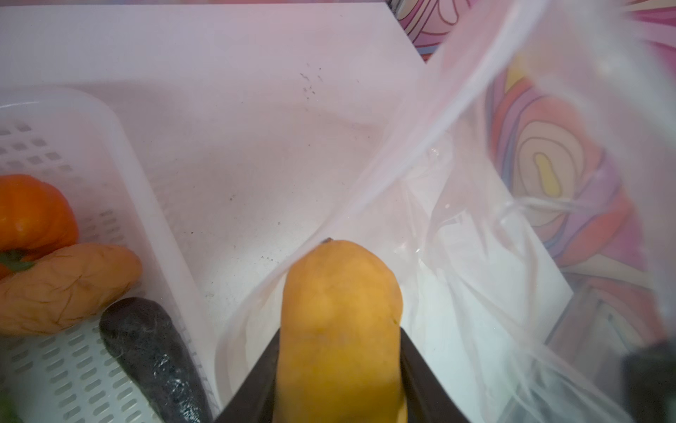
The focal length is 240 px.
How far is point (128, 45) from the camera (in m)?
0.310
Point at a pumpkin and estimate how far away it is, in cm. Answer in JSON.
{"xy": [339, 372], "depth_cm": 6.8}
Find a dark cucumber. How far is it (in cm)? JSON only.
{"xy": [139, 333], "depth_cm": 18.6}
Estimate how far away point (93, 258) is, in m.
0.181
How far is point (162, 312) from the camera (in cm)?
20.5
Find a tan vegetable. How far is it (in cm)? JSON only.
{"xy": [74, 282], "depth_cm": 17.1}
